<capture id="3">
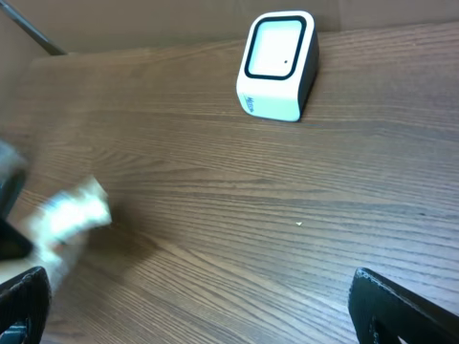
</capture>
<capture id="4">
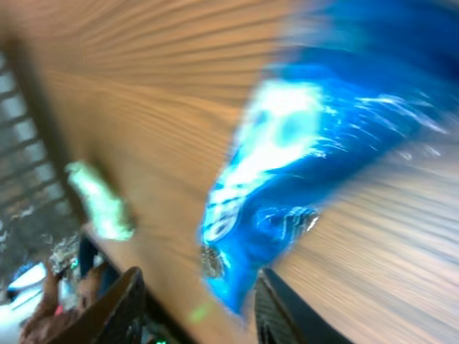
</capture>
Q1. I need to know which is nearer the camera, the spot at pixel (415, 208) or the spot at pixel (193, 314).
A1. The spot at pixel (415, 208)

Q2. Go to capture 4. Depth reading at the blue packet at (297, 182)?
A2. 13.2 cm

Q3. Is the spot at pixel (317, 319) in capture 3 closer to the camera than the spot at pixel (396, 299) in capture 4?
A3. No

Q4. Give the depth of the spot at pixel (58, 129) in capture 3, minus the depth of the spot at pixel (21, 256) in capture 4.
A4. 21.5 cm

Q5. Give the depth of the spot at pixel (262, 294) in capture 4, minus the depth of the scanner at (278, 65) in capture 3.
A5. -32.5 cm

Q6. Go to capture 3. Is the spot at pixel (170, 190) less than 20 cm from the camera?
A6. No

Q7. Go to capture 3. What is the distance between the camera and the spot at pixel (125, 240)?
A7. 46.9 cm

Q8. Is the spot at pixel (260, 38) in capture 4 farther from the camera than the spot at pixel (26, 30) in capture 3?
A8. No

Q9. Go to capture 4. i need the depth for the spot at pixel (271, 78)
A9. 14.3 cm

